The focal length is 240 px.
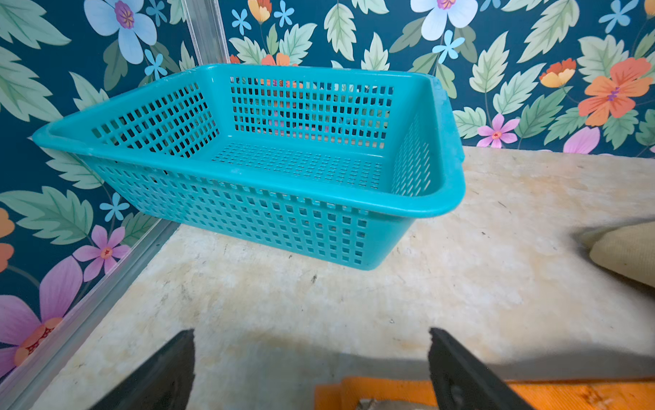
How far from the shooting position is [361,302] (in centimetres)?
20.6

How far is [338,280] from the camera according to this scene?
0.22 meters

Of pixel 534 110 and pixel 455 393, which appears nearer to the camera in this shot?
pixel 455 393

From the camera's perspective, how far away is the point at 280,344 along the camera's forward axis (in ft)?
0.59

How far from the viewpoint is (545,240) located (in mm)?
260

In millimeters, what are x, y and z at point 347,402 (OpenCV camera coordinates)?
(12, 115, 153)

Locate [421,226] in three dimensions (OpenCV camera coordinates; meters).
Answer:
(0.103, 0.023, 0.274)

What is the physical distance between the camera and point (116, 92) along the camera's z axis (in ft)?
0.87

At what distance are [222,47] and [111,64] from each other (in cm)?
16.7

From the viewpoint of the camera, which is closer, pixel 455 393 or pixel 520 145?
pixel 455 393

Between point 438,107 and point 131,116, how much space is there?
0.32 metres

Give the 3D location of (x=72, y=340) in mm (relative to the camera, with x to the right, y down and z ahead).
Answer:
(-246, 123, 222)

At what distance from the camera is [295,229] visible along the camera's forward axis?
199 mm

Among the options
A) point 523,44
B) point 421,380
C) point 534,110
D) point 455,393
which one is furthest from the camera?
point 534,110

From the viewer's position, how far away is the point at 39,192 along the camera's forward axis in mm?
210

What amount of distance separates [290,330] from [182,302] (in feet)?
0.32

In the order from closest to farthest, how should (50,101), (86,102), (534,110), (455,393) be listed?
(455,393), (50,101), (86,102), (534,110)

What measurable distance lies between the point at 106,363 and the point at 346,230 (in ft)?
0.65

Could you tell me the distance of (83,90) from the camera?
0.23 metres

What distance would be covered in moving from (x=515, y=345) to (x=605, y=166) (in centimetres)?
36.1

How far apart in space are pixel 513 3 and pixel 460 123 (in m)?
0.14

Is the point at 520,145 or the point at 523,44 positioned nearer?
the point at 523,44

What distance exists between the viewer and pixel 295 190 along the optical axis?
146 mm
